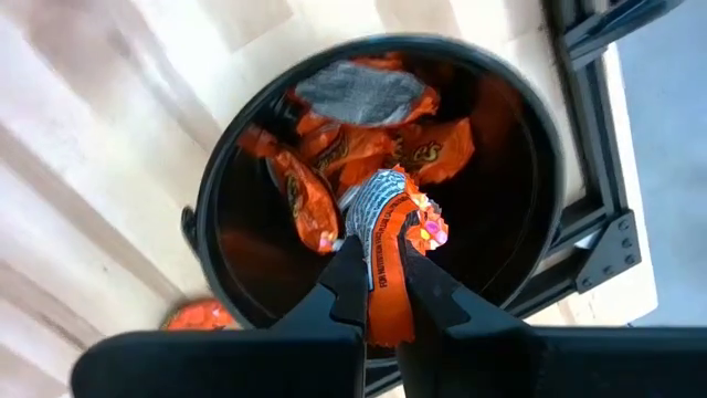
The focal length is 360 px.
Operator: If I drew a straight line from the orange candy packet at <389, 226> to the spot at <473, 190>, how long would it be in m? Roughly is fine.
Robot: 0.12
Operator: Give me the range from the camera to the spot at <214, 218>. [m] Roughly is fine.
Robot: 0.13
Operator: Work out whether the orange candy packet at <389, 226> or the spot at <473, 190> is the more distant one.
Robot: spot at <473, 190>
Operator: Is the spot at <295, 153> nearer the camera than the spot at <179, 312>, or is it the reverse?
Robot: spot at <295, 153>
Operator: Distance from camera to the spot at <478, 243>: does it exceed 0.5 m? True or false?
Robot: false
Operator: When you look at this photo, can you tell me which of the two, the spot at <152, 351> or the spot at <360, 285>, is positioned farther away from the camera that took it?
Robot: spot at <360, 285>
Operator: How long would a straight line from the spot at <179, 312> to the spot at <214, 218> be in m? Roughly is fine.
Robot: 0.18
